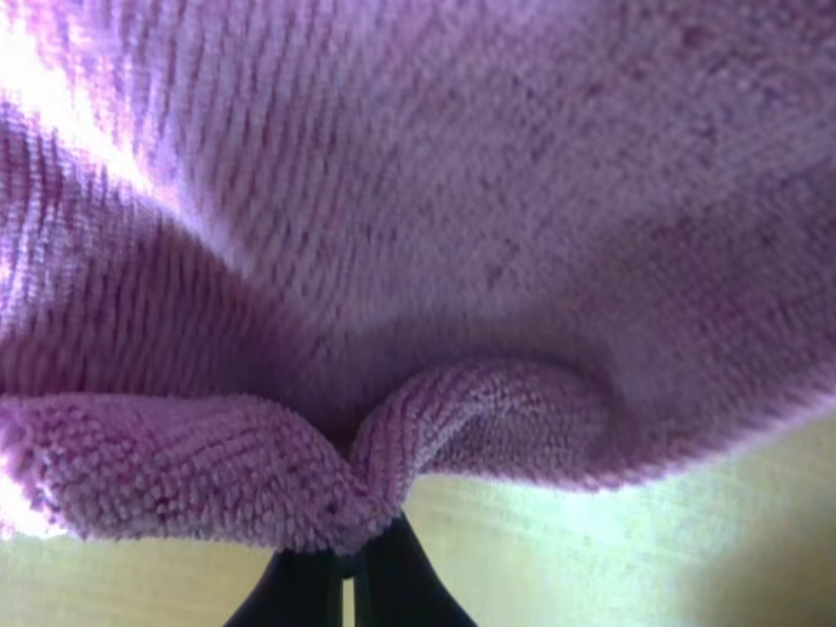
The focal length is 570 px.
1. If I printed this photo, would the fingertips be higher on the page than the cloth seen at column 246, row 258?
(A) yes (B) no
B
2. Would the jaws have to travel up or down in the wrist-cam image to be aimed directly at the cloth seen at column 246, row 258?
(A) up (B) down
A
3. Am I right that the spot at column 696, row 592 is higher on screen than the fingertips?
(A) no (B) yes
A
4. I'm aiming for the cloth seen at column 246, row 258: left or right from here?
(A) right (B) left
B
